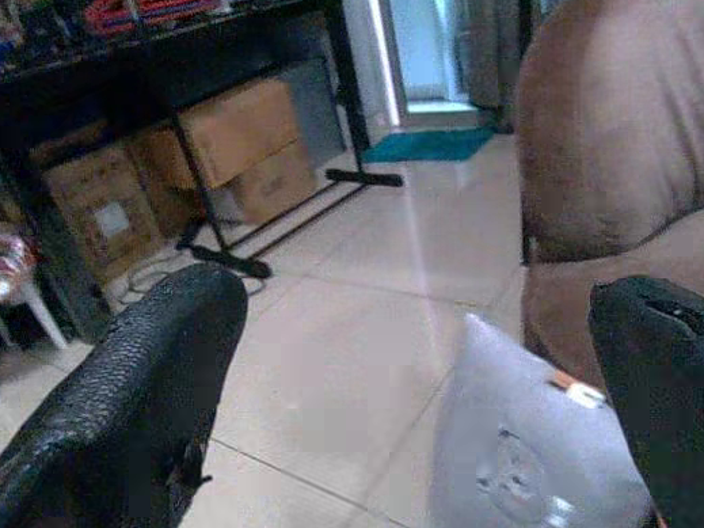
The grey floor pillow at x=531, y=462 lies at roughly 49.0 cm from the camera.
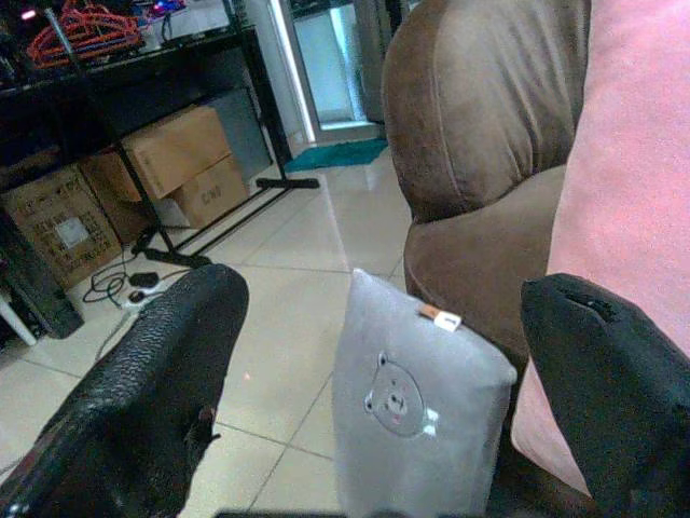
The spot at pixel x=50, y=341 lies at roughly 134.7 cm from the camera.
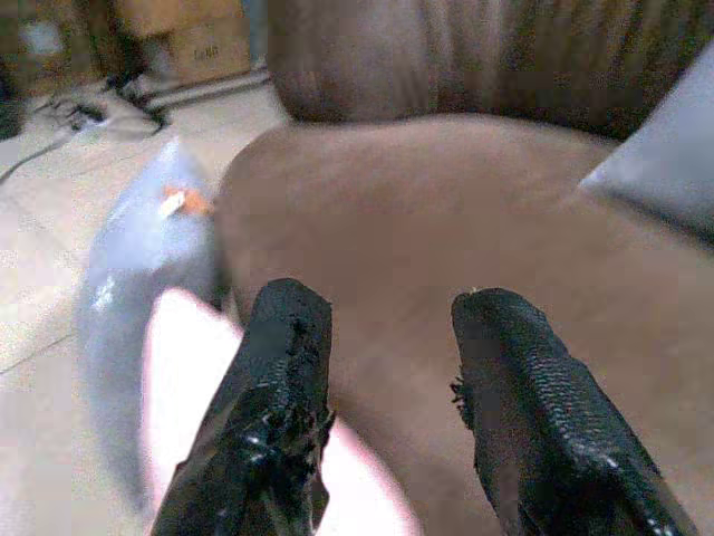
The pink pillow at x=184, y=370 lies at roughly 32.7 cm from the camera.
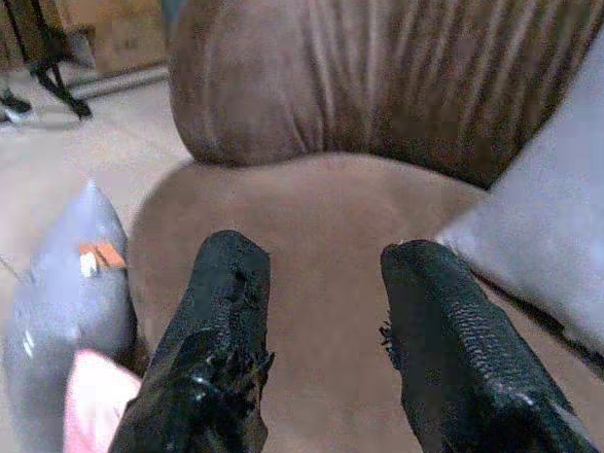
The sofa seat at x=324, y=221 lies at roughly 52.0 cm from the camera.
